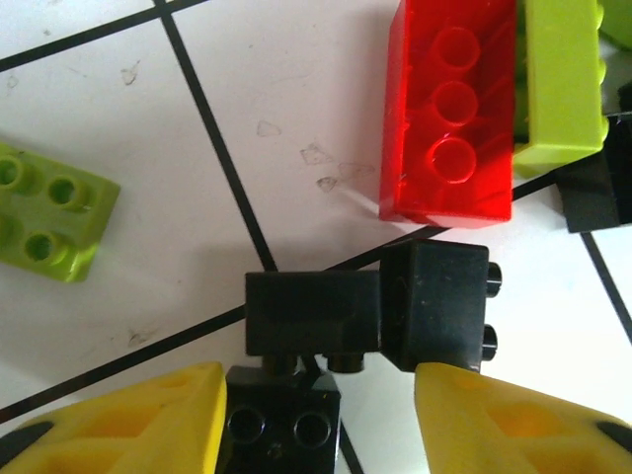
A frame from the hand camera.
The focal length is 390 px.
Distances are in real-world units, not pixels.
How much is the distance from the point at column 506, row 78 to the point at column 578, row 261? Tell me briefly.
Around 6.5cm, point to point.
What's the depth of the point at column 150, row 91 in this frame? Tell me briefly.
Close to 12.3cm.
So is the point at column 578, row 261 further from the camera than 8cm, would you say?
yep
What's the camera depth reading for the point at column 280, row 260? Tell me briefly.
Maybe 12.1cm.
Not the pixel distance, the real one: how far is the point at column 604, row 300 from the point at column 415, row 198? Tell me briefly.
They're about 7.8cm apart.
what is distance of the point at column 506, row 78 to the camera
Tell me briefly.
I'd estimate 10.4cm.
